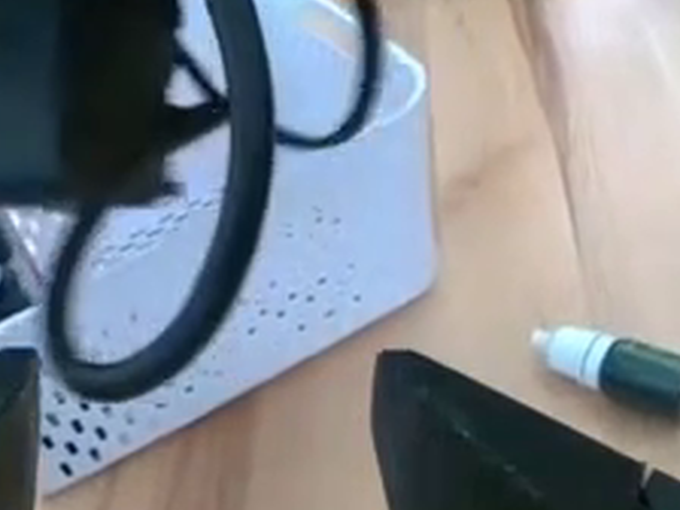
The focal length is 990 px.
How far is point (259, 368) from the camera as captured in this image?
353 millimetres

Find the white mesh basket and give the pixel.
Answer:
(283, 253)

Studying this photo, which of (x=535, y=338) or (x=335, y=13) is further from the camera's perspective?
(x=335, y=13)

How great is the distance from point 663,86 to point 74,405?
27.0 centimetres

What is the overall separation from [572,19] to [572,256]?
0.511 ft

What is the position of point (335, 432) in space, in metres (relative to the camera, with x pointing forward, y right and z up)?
(0.333, -0.003, -0.058)

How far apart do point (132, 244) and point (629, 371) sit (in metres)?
0.151

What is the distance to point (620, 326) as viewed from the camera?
0.344 meters

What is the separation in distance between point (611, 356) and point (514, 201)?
0.099 metres

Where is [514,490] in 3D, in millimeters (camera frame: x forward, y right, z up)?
(80, 13, -18)

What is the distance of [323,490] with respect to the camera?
31.8 cm

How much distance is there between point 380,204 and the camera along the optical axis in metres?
0.340

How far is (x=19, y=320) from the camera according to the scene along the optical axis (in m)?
0.287

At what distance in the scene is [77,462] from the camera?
13.02 inches

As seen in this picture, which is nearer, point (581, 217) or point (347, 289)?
point (347, 289)

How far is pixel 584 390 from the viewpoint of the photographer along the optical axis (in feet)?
1.079

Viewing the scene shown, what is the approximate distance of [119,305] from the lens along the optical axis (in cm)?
30.6
